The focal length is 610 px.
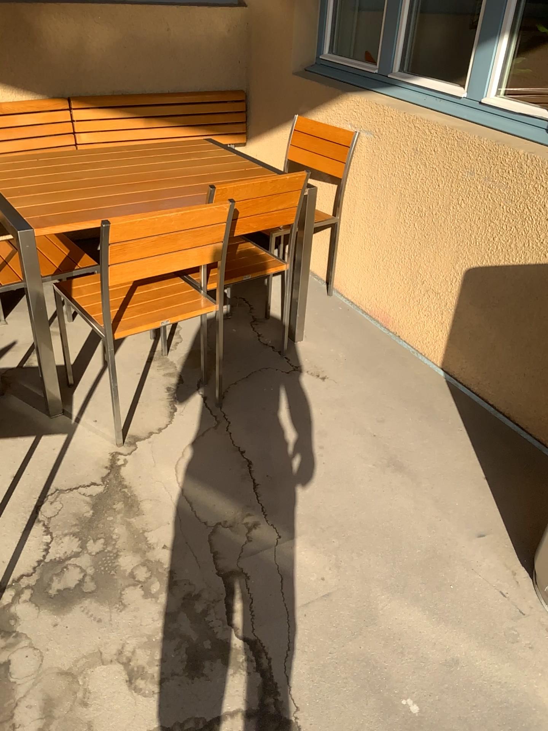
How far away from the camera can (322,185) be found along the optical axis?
3.27 metres

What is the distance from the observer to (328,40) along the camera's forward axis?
325cm

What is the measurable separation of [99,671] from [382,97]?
8.30 feet

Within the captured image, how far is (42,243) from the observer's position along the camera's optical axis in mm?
2490

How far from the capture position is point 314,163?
317 cm

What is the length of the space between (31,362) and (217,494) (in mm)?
1110

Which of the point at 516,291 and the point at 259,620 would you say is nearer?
the point at 259,620

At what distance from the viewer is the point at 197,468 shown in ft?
7.03

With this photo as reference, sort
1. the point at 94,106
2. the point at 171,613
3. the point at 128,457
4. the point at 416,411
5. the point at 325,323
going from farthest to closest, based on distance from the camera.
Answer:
the point at 94,106, the point at 325,323, the point at 416,411, the point at 128,457, the point at 171,613

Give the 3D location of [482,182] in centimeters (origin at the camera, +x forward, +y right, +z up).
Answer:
(233, 79, 69)

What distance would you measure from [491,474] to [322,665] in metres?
0.99

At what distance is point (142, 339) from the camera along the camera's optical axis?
282 centimetres

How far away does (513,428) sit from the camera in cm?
244

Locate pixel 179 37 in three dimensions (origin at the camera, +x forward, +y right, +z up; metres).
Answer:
(3.52, -0.55, 1.89)

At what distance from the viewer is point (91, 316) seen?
2232mm

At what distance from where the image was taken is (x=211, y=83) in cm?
372

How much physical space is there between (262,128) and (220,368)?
5.81 ft

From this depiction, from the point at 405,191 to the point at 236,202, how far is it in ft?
3.07

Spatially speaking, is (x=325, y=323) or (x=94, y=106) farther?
(x=94, y=106)

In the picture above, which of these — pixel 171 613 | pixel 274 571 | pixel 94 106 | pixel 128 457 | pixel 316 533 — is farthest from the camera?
pixel 94 106

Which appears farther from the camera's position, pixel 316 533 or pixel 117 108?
pixel 117 108

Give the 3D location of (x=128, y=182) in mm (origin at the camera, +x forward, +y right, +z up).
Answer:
(2420, -583, 717)

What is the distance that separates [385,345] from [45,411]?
1.56m
